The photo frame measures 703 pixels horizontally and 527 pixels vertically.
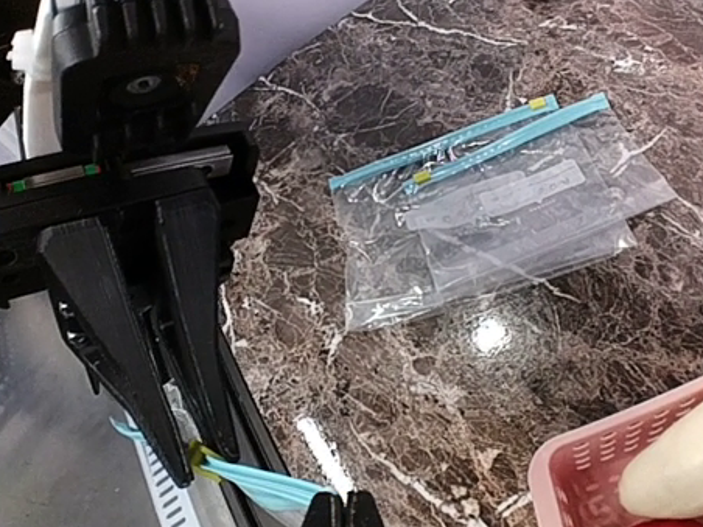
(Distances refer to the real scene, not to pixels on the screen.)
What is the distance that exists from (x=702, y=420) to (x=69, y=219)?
10.25 inches

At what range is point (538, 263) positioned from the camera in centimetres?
37.4

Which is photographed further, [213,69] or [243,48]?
[243,48]

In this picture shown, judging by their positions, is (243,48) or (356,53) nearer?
(356,53)

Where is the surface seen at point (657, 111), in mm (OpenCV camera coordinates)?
(269, -131, 402)

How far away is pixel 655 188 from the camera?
0.36 meters

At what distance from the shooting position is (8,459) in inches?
20.19

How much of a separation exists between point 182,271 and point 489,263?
28.9 cm

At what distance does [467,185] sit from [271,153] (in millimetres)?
250

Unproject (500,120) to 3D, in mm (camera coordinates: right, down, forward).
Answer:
(137, -131, 467)

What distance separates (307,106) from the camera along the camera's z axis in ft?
2.01

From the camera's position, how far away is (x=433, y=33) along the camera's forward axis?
1.942 feet

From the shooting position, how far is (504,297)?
0.38 m

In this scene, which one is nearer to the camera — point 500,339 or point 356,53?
point 500,339

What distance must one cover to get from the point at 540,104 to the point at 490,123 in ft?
0.17

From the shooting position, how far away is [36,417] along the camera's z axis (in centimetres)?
52.9

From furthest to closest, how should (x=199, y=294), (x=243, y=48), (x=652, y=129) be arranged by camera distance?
1. (x=243, y=48)
2. (x=652, y=129)
3. (x=199, y=294)

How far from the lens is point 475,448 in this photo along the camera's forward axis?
331mm

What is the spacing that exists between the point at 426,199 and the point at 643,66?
252 millimetres

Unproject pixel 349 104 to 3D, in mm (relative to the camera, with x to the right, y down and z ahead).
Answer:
(-2, -178, 581)

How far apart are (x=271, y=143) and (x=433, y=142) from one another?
208mm

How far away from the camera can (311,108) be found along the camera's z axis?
2.000ft

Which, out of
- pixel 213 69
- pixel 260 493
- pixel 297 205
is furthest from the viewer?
pixel 297 205
